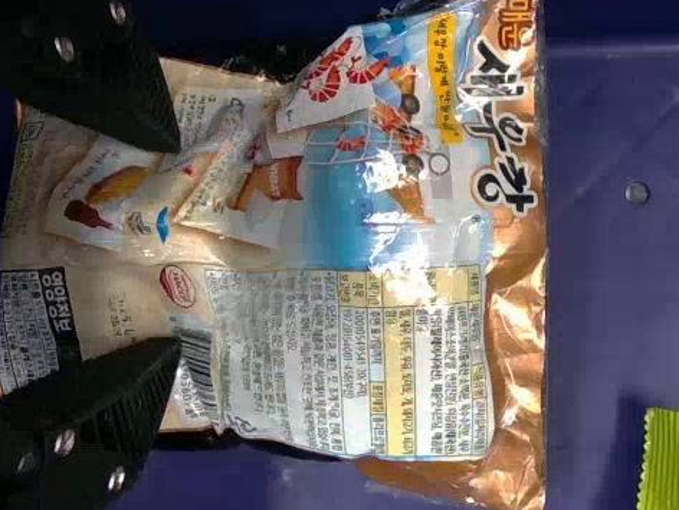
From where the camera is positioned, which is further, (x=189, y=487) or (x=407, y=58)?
(x=189, y=487)

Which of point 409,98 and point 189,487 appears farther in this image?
point 189,487

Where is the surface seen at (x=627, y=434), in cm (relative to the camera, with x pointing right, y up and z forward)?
(10.0, -6.3, 19.0)

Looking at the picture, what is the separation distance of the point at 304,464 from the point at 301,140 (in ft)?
0.400

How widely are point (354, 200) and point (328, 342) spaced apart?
1.61 inches

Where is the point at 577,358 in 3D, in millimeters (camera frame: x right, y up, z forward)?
(85, -37, 196)

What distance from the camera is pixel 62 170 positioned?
0.198m

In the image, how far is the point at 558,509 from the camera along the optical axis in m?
0.194

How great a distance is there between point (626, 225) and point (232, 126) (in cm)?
14.1

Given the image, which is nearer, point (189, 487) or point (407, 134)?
point (407, 134)

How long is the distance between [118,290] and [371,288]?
8.2cm

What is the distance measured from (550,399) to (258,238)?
0.117m

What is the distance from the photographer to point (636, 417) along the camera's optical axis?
0.624 ft

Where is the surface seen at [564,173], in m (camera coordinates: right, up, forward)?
(0.082, 0.030, 0.201)

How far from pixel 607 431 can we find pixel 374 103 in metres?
0.138

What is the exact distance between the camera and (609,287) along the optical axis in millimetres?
195

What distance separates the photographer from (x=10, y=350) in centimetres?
20.0

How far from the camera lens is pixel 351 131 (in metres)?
0.164

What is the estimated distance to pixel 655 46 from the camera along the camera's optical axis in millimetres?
196

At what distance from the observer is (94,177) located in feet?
0.630

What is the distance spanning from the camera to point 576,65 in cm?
20.3
